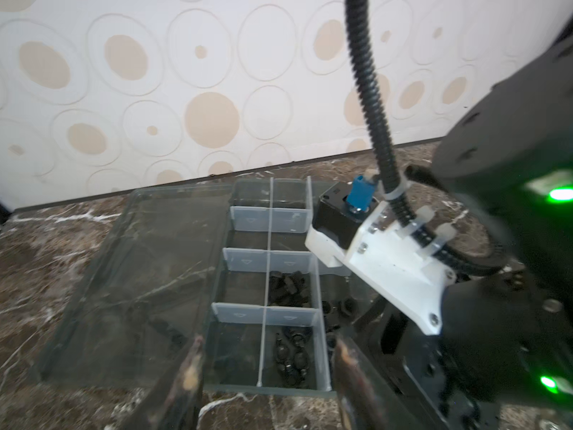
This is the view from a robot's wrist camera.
Verify: pixel x=288, y=89 has smaller depth from the camera than pixel x=345, y=236.
A: No
B: Yes
Answer: A
From the camera, how far is pixel x=204, y=302?
A: 334 millimeters
B: 714 millimeters
Answer: A
For my depth test, please say which of pixel x=286, y=44 and pixel x=542, y=62 is the farther object.
A: pixel x=542, y=62
B: pixel x=286, y=44
Answer: B
Along the viewing direction, how far away is pixel x=33, y=104?
A: 560 millimeters
B: 349 millimeters
Answer: B
How far off is pixel x=177, y=139 from whoever took this picture?
A: 462 millimeters
B: 2007 millimeters
C: 754 millimeters
D: 1230 millimeters
Answer: A
